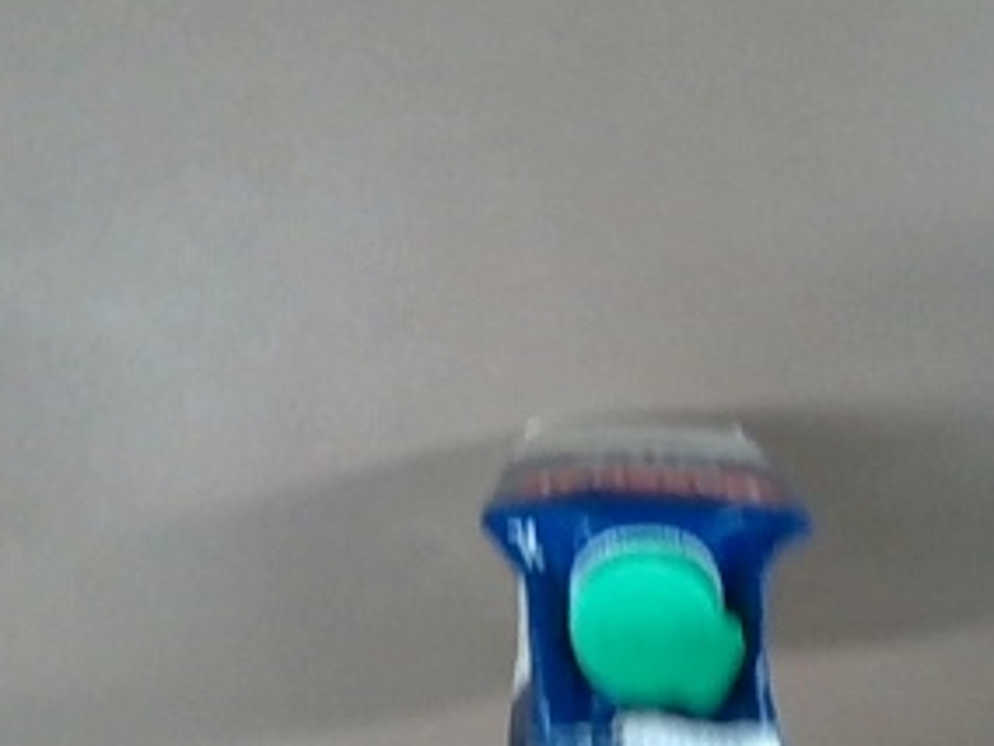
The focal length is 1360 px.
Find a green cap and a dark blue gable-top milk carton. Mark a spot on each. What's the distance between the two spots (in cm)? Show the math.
Green cap: pixel (659, 642), depth ≈ 27.4 cm
Dark blue gable-top milk carton: pixel (638, 530), depth ≈ 27.7 cm
Difference in the image plane ≈ 2.3 cm
Depth difference = 27.7 - 27.4 = 0.3 cm
Distance = √(difference in the image plane² + depth difference²) = √(2.3² + 0.3²) = 2.3 cm
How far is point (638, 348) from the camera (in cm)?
46.0
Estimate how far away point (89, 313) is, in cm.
46.5
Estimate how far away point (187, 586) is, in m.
0.479
